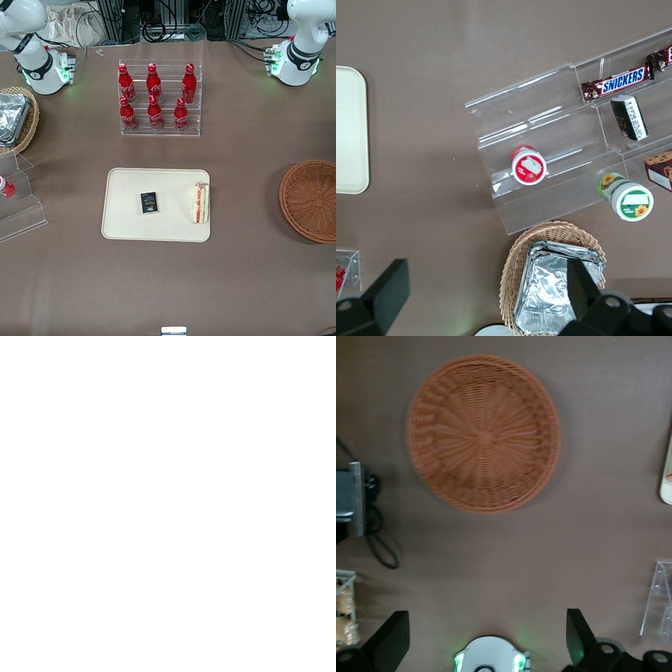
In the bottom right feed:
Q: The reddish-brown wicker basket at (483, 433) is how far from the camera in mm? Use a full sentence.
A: The camera is separated from the reddish-brown wicker basket at (483, 433) by 563 mm.
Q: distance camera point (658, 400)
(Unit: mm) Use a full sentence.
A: From where the picture was taken, point (658, 400) is about 530 mm away.
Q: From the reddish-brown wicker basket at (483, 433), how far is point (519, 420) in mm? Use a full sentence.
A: The vector from the reddish-brown wicker basket at (483, 433) to point (519, 420) has a length of 77 mm.
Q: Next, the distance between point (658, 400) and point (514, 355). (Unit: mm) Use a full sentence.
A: Between point (658, 400) and point (514, 355), the distance is 302 mm.
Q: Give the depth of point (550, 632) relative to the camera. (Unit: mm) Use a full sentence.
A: From where the picture was taken, point (550, 632) is about 706 mm away.
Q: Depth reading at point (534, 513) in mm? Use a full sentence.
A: The camera is separated from point (534, 513) by 619 mm.
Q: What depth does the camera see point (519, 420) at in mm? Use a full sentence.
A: Point (519, 420) sits 549 mm from the camera.
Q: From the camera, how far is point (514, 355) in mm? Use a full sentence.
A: The distance from the camera to point (514, 355) is 532 mm.
